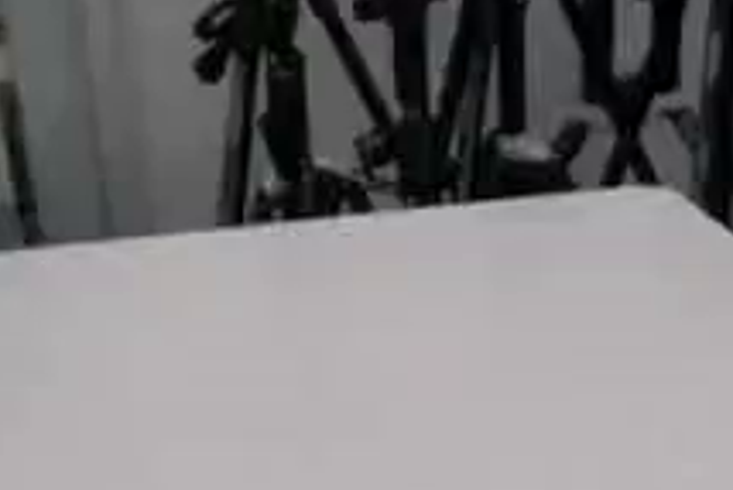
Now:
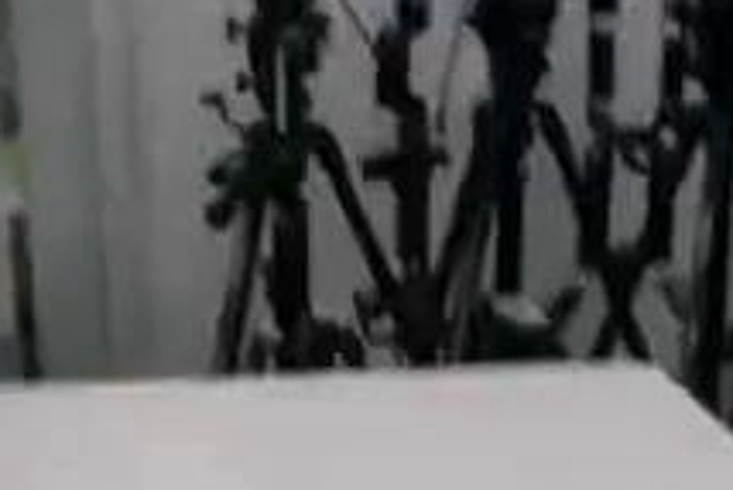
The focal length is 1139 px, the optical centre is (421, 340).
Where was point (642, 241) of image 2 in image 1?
[647, 69]
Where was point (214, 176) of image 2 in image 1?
[201, 29]
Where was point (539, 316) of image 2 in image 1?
[546, 152]
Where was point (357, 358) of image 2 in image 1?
[363, 204]
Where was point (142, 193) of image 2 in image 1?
[131, 54]
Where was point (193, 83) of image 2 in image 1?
out of view
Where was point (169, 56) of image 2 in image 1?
out of view
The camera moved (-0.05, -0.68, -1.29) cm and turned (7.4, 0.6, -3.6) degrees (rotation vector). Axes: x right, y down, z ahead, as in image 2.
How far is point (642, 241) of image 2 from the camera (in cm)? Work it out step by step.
Match in image 1: (647, 69)
Lens distortion: small
With the camera's turn undone = (647, 69) rotated by (-7.4, -0.6, 3.6) degrees = (642, 235)
Shift in y = 235 - 241 = -6 px, too small to triangulate
Depth by eye ~ 149.9 cm
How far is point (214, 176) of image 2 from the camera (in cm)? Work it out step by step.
Match in image 1: (201, 29)
Lens distortion: small
With the camera's turn undone = (201, 29) rotated by (-7.4, -0.6, 3.6) degrees = (210, 169)
Shift in y = 169 - 176 = -7 px, too small to triangulate
Depth by eye ~ 142.4 cm
